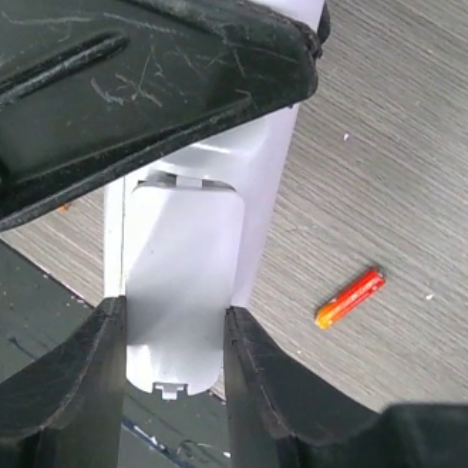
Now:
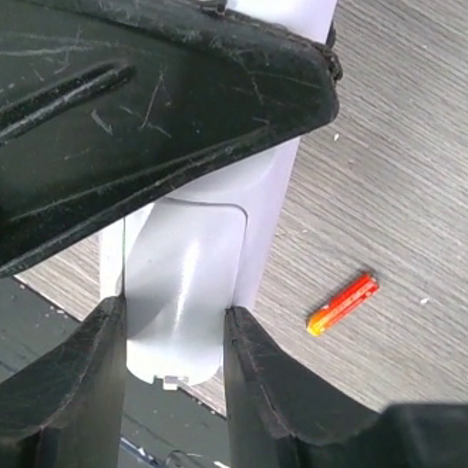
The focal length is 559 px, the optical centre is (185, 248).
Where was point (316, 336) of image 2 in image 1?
[324, 329]
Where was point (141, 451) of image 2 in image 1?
[153, 440]
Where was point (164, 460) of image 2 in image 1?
[175, 449]
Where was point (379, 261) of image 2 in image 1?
[385, 257]
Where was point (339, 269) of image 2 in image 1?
[347, 264]
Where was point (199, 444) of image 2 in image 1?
[210, 434]
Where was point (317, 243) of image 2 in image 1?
[327, 239]
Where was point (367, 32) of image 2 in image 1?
[376, 37]
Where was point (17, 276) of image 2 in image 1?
[41, 266]
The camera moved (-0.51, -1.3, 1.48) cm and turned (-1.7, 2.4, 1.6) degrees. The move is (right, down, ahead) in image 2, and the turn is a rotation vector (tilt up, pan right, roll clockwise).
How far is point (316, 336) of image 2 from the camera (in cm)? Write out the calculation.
Same point in image 1: (324, 329)
Lens distortion: small
With the camera's turn undone = (324, 329) rotated by (1.7, -2.4, -1.6) degrees = (301, 308)
Shift in y = 308 - 336 = -28 px
Pixels from centre = 308 - 248 = 60 px
Depth = (focal length * move down - pixels from centre * move ahead) / shift = (559 * (-1.3) - 60 * 1.48) / (-28) = (-726.7 - 88.8) / (-28) = -815.5 / (-28) = 29.1 cm
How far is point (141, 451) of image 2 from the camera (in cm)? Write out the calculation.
Same point in image 1: (153, 440)
Lens distortion: small
With the camera's turn undone = (153, 440) rotated by (1.7, -2.4, -1.6) degrees = (135, 423)
Shift in y = 423 - 451 = -28 px
Pixels from centre = 423 - 248 = 175 px
Depth = (focal length * move down - pixels from centre * move ahead) / shift = (559 * (-1.3) - 175 * 1.48) / (-28) = (-726.7 - 259) / (-28) = -985.7 / (-28) = 35.2 cm
